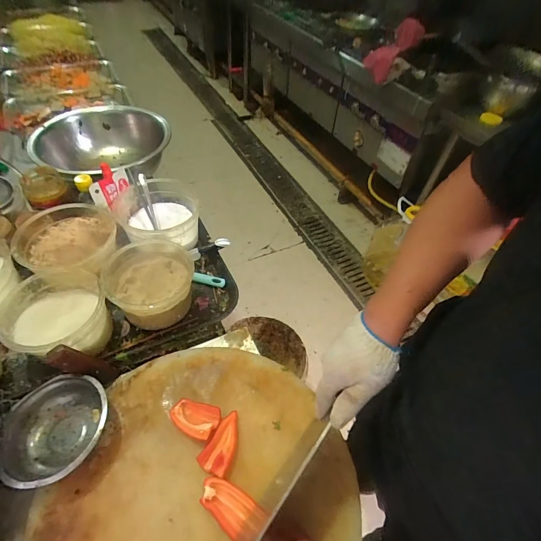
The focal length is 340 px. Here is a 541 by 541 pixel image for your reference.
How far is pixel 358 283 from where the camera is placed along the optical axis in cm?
178.9

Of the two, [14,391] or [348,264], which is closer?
[14,391]

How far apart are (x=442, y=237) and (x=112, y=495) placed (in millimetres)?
536

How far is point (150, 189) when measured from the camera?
75.7 cm

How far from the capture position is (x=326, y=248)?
197.4cm

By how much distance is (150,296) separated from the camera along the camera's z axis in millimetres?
633

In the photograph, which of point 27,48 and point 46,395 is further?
point 27,48

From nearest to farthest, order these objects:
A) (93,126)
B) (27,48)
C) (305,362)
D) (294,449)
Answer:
1. (294,449)
2. (93,126)
3. (305,362)
4. (27,48)

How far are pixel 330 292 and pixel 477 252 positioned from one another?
1.304 m

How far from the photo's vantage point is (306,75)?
2.352 m

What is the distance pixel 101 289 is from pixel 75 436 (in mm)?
217

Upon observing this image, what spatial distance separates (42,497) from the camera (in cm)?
44.8

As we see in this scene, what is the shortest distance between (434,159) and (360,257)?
0.637 metres

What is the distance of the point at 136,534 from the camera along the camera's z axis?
1.405 feet

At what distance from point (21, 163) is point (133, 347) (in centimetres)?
78.0

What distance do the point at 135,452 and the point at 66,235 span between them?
0.433 meters

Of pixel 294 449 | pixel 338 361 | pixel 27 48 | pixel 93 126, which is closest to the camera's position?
pixel 338 361

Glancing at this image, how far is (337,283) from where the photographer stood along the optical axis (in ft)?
5.843

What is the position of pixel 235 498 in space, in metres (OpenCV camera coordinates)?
(-0.046, 0.301, 0.449)

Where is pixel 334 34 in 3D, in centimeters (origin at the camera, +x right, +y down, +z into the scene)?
(42.1, -154.3, 222.3)

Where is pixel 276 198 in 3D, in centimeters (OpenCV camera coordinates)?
(3.7, -47.1, 223.3)

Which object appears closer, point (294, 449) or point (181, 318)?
point (294, 449)

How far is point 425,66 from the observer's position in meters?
1.648
